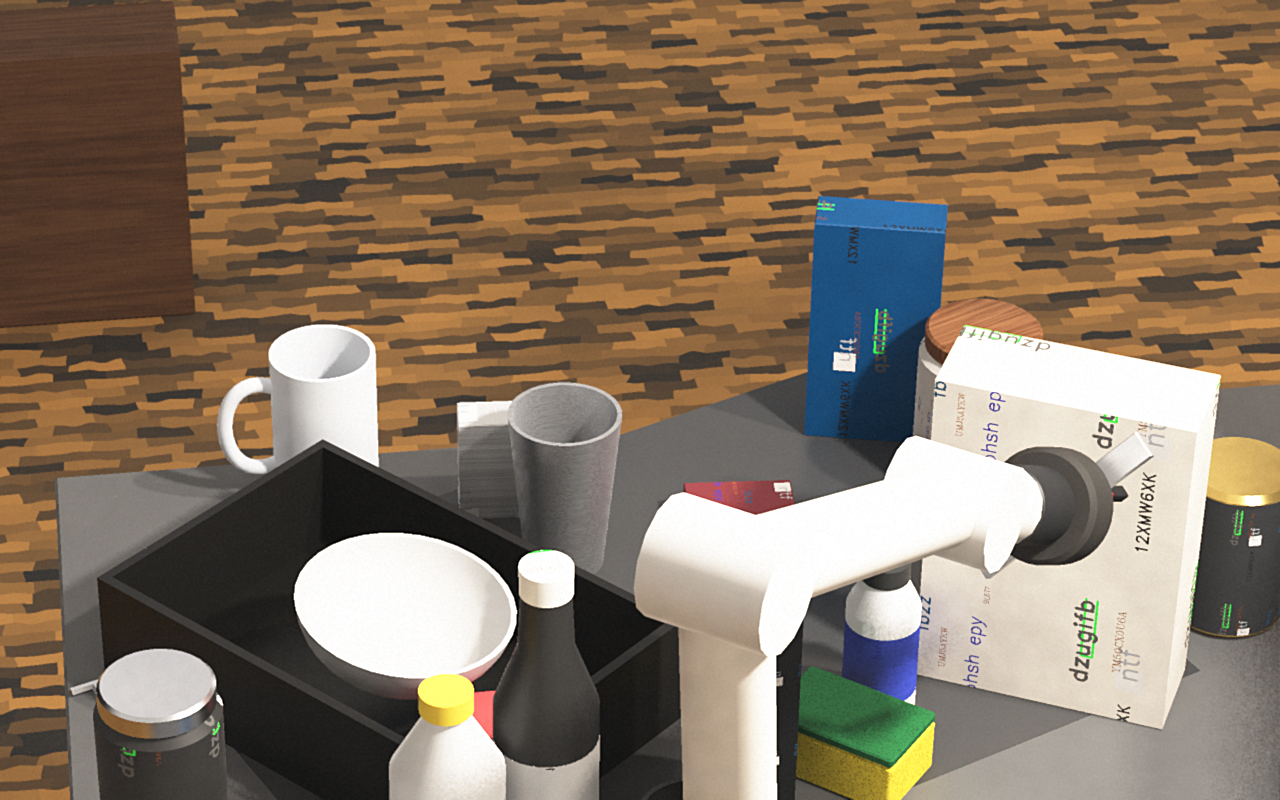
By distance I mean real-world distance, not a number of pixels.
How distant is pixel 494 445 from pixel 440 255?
67.11 inches

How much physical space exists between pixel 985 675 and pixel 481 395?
1.629 m

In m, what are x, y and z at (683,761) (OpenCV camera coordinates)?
(0.020, 0.164, 1.673)

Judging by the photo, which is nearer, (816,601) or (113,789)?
(113,789)

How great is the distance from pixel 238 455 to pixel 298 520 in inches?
2.99

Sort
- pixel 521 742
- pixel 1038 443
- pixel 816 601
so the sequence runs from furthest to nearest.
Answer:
pixel 816 601 > pixel 1038 443 > pixel 521 742

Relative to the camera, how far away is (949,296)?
4.042m

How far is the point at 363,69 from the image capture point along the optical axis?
4.459 metres

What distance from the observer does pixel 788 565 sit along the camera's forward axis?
159.0 centimetres

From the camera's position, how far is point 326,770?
2.181 meters

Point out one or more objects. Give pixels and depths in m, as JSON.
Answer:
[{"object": "sponge", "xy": [860, 738], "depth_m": 2.187}, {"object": "jar", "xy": [159, 729], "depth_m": 2.019}]

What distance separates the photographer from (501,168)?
4263 millimetres

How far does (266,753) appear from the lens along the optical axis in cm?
221.5

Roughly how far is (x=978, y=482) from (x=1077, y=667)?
39.0 cm

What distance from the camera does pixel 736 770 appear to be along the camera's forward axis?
1.656 meters

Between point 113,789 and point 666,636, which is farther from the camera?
point 666,636

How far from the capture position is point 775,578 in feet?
5.184

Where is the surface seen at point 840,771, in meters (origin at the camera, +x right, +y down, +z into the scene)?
(0.120, 0.222, 2.196)
